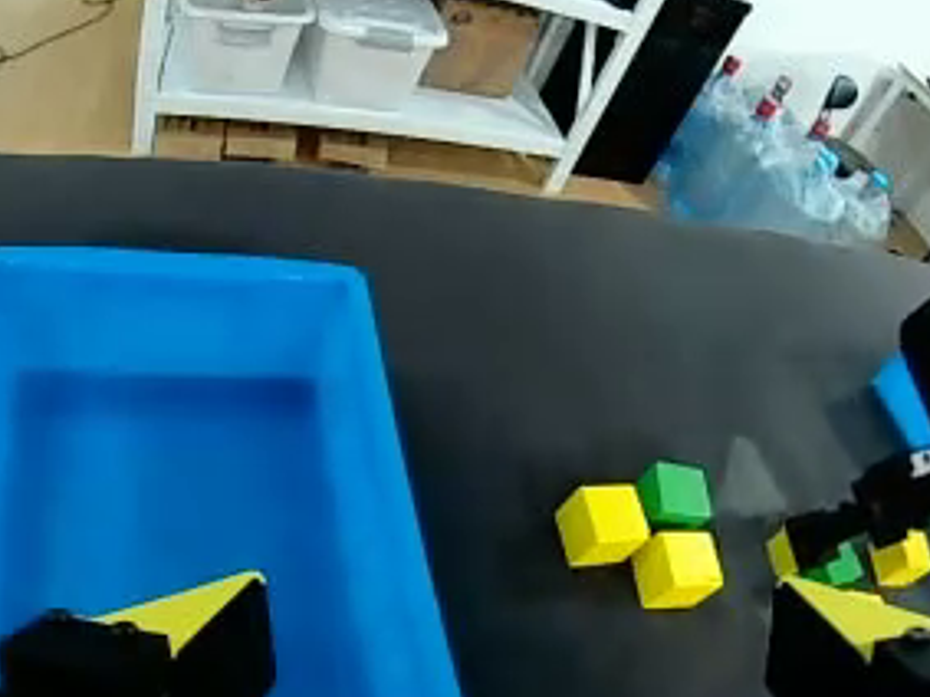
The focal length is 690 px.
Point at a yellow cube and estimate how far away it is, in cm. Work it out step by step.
Pixel: (599, 517)
Endpoints: (561, 530), (642, 519)
Size in pixels = √((642 - 561)² + (530 - 519)²) = 82 px
Actual size ≈ 3.9 cm
Depth = focal length × actual size / size in pixels = 690 × 3.9 / 82 = 32.8 cm
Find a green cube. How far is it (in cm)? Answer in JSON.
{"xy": [672, 491], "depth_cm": 34.2}
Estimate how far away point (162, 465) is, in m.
0.27
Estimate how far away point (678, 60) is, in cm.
175.4
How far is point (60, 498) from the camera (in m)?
0.24
